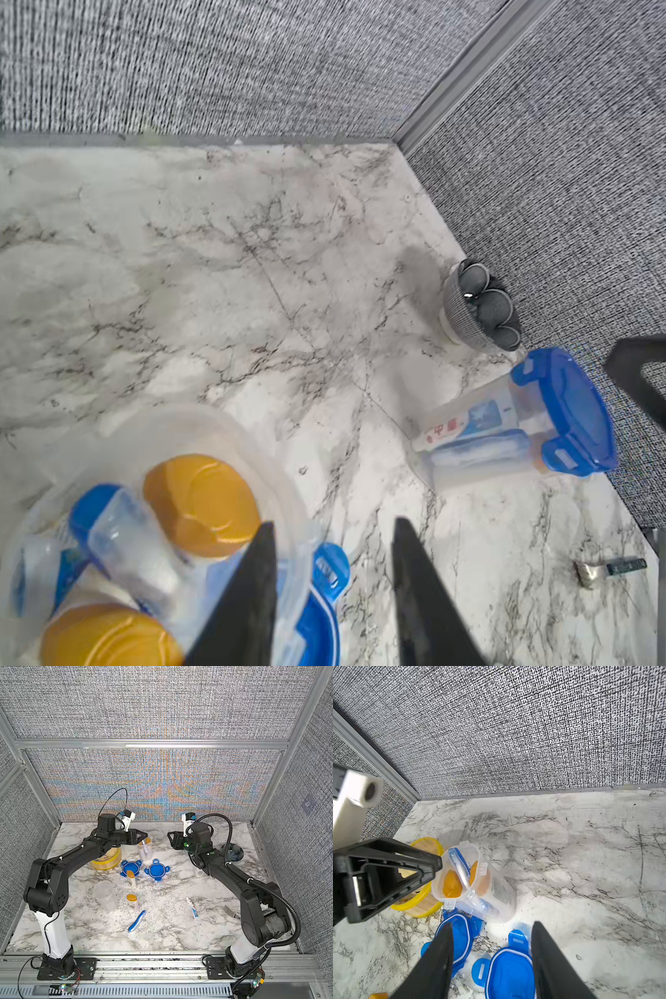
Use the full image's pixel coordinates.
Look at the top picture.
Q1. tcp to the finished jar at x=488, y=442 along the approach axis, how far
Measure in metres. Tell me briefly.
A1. Approximately 0.174 m.

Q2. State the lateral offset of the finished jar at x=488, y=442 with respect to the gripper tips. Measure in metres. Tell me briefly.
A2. 0.124 m right, roughly.

